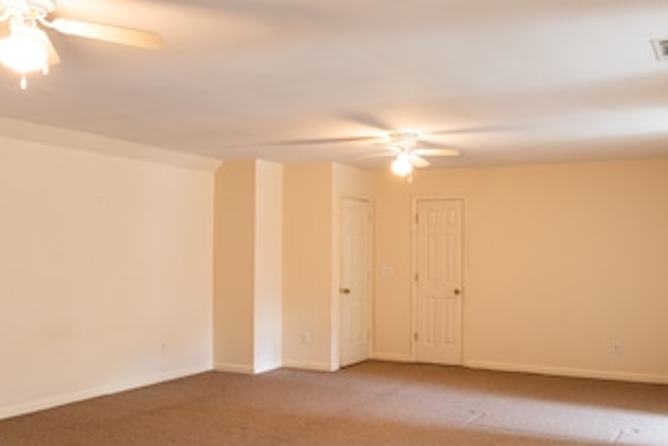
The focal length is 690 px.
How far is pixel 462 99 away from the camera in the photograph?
201 inches

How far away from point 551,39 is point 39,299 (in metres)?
4.66

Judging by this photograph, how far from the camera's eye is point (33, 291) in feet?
19.5

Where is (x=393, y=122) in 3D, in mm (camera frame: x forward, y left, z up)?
(5960, -483, 818)

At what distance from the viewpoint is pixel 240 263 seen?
26.7ft

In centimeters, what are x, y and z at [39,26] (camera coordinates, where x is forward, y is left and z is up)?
(313, 133, 88)

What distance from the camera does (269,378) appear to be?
25.2 ft

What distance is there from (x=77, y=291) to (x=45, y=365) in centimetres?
77

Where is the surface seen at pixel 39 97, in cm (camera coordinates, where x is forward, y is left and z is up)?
(489, 210, 89)

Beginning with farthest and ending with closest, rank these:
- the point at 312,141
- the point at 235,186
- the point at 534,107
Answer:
the point at 235,186
the point at 312,141
the point at 534,107

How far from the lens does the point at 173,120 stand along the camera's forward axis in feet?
18.8

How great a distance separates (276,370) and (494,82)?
4827 mm

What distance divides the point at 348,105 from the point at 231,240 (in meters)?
3.39

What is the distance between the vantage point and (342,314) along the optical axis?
8631 mm

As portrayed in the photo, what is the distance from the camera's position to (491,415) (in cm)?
617

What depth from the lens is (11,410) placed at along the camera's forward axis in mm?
5672

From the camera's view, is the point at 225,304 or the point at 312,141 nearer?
the point at 312,141

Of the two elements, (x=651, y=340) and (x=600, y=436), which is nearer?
(x=600, y=436)

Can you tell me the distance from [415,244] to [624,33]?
5748mm

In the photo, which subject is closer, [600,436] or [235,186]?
[600,436]

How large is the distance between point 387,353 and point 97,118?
529 cm

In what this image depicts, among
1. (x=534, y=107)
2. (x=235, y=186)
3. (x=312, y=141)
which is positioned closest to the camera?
(x=534, y=107)

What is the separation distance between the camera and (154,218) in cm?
741
